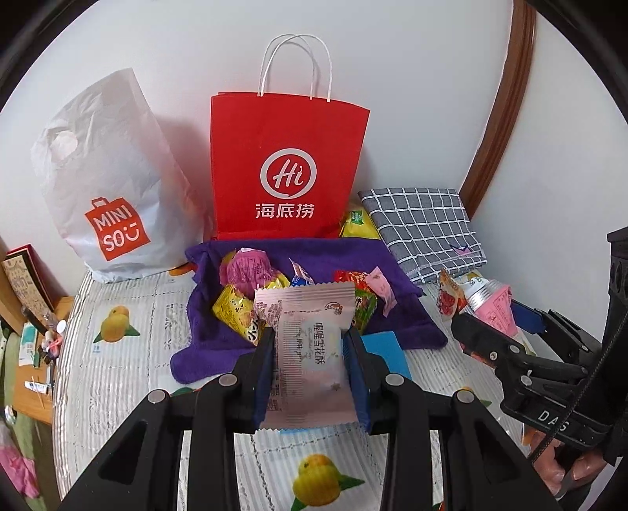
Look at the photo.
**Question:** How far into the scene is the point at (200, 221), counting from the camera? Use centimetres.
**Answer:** 36.9 cm

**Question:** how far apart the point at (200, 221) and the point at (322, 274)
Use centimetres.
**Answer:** 22.6 cm

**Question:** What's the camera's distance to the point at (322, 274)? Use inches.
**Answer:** 16.0 in

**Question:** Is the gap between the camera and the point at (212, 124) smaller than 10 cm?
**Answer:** no

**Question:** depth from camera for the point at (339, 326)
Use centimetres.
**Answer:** 11.0 cm

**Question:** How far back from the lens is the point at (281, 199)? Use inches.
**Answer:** 14.2 in

